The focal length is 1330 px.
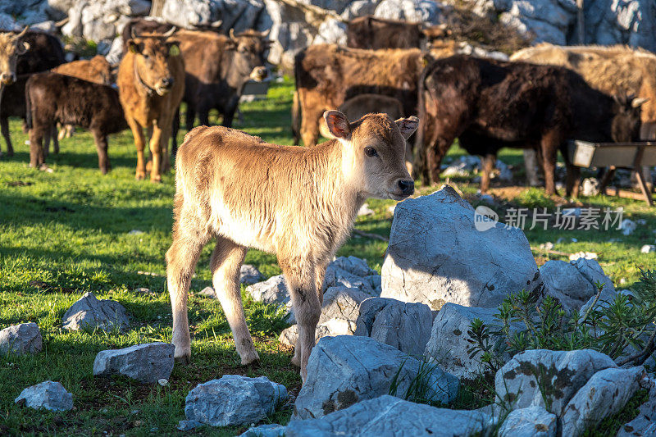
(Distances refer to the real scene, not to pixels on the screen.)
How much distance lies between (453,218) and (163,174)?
1523cm

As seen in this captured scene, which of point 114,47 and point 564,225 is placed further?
point 114,47

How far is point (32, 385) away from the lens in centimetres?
894

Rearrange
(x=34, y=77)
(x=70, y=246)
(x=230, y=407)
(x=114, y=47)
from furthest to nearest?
1. (x=114, y=47)
2. (x=34, y=77)
3. (x=70, y=246)
4. (x=230, y=407)

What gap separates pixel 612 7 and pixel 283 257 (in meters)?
48.2

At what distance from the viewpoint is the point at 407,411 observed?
22.8ft

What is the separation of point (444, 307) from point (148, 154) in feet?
68.4

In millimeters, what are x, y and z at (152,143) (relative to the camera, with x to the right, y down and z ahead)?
(-3304, -1408, 25172)

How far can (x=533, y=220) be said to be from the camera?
22.2 m

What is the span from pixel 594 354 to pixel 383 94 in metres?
21.3

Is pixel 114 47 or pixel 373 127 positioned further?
pixel 114 47

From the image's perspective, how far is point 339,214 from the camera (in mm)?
10086

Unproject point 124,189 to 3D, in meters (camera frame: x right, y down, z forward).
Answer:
(-3.59, -0.51, 23.53)

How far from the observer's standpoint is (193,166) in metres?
11.3

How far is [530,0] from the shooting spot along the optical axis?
55656 millimetres

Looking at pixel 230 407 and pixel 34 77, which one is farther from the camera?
pixel 34 77

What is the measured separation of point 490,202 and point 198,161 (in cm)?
1226

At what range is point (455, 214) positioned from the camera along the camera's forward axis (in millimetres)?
12305

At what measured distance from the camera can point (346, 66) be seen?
28687mm

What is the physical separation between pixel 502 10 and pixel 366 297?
144ft

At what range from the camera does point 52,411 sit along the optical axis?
8305 mm

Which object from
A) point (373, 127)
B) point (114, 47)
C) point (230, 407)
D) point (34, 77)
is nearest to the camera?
point (230, 407)

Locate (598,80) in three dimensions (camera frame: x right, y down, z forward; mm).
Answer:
(5896, -3006, 29109)
